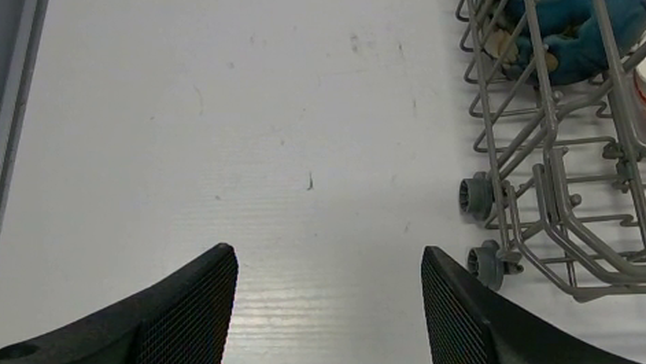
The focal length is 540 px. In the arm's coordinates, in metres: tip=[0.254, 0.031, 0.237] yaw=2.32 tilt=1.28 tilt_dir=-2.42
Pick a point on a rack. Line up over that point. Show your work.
Rack: at (616, 209)
Spot straight below the gripper: (313, 352)
Error right in the picture ≈ 0.227 m
Error up in the picture ≈ 0.107 m
Picture right, in the arm's axes = (cos(yaw), sin(yaw)) = (cos(2.32), sin(2.32)) = (-0.681, 0.732)
Picture up, in the arm's axes = (-sin(yaw), cos(yaw)) = (-0.732, -0.681)
Move = error right × picture right + error up × picture up = 0.227 × (-0.681, 0.732) + 0.107 × (-0.732, -0.681) = (-0.233, 0.093) m
New position = tip + move = (0.254, 0.031) + (-0.233, 0.093) = (0.021, 0.124) m
Distance to move = √((-0.233)² + 0.093²) = 0.251 m
Lined up to begin with (within 0.02 m)? 0.251 ≥ 0.02, so no
